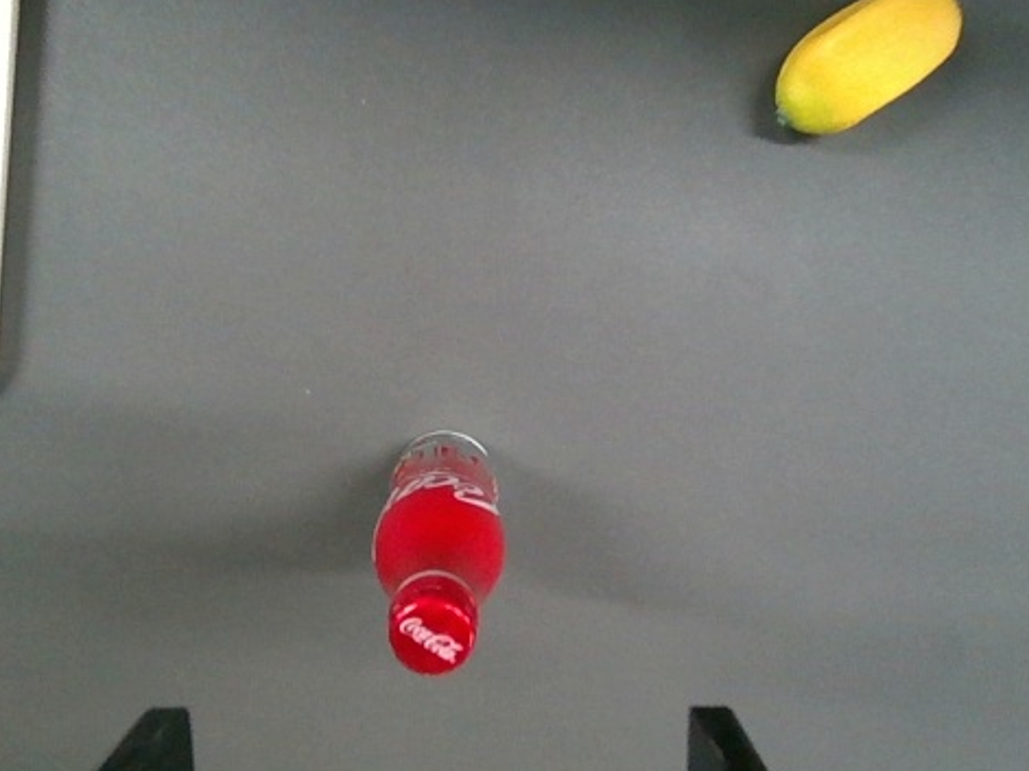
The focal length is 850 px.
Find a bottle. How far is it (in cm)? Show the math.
Position in the image: (438, 542)
Edges: (374, 552), (503, 552)
Span in the image = 503 - 374 = 129 px
Actual span ≈ 4.8 cm
Distance from the camera = focal length × actual span / span in the image = 850 × 4.8 / 129 = 31.6 cm
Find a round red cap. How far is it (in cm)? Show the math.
Position in the image: (433, 627)
Edges: (433, 575), (433, 673)
Span in the image = 673 - 575 = 98 px
Actual span ≈ 3.0 cm
Distance from the camera = focal length × actual span / span in the image = 850 × 3.0 / 98 = 26.0 cm
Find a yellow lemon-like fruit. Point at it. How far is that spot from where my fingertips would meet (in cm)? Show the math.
Where the fingertips would meet: at (431, 722), depth ≈ 15.5 cm
Yellow lemon-like fruit: at (899, 33), depth ≈ 35.8 cm
Forward = object depth - fingertip depth = 35.8 - 15.5 = 20.3 cm
Right of the fingertips ≈ 18.8 cm
Down from the fingertips ≈ -22.5 cm
Distance = √(forward² + right² + down²) = √(20.3² + 18.8² + (-22.5)²) = 35.7 cm
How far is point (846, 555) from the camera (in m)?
0.454
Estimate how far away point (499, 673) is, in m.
0.459
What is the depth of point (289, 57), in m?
0.391
